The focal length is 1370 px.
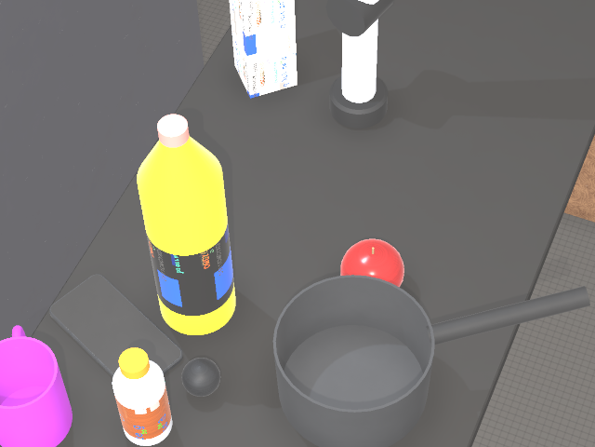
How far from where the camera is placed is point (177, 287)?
148.7 centimetres

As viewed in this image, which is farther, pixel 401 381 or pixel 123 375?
pixel 401 381

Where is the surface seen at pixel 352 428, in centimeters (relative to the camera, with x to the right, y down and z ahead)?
(5.7, 21.2, 141.7)

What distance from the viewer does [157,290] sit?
5.032 ft

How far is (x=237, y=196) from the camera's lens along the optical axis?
1.681 m

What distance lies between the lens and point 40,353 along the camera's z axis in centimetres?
145.7

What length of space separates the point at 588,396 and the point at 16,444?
1.166 metres

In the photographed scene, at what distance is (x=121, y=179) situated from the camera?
2472 millimetres

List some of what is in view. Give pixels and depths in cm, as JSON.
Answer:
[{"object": "pot", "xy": [373, 356], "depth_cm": 153.3}, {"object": "bottle", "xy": [141, 399], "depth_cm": 140.2}]

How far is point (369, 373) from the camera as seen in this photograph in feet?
4.985

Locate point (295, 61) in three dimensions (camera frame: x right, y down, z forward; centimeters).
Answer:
(-0.3, -20.7, 175.5)

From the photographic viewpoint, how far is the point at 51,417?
143.6 cm

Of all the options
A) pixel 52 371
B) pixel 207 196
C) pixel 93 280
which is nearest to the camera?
pixel 207 196

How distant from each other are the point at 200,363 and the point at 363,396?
0.597 ft

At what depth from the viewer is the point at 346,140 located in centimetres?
173.2

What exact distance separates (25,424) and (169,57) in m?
1.204

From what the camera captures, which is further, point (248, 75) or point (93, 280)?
point (248, 75)

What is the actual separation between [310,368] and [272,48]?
1.413ft
